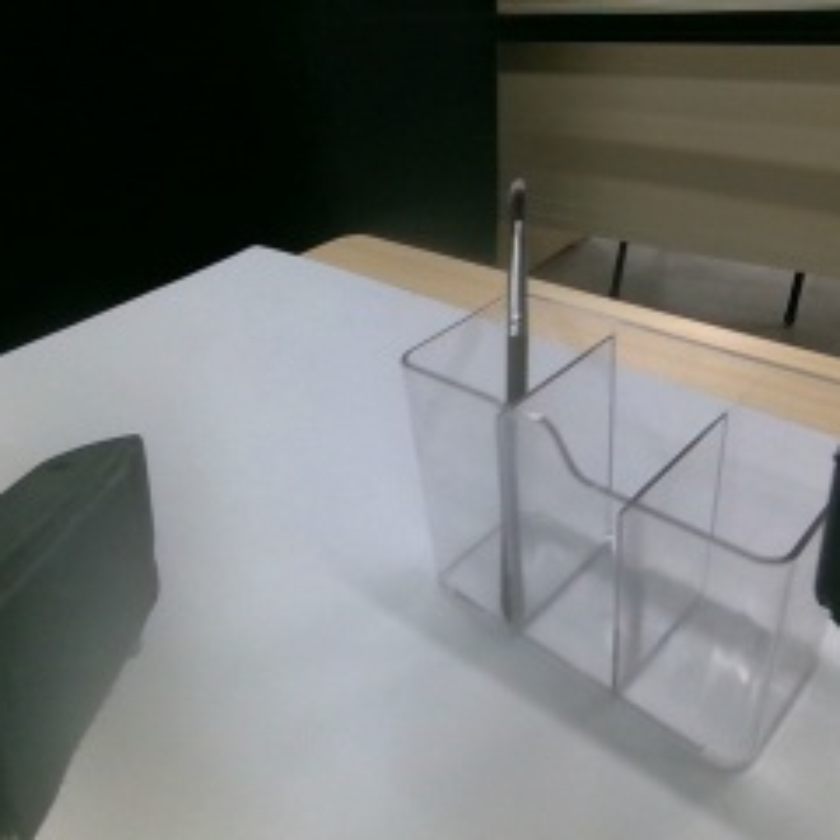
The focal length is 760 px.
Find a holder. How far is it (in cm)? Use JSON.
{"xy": [649, 610], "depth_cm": 21.2}
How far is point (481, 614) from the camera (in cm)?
28.4
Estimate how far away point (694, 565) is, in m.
0.19
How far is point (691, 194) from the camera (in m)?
1.47
